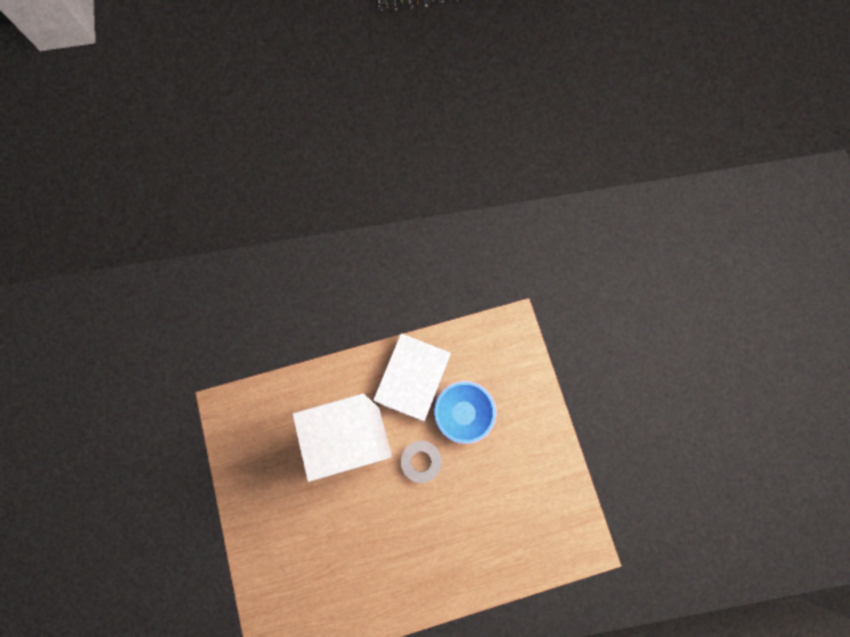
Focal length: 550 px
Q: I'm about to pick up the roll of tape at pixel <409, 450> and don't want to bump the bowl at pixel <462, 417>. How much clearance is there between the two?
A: 2.9 cm
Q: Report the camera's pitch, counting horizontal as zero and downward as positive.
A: 77°
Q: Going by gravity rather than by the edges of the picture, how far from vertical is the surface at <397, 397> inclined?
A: 90°
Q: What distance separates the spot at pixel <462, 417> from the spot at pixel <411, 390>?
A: 10.0 cm
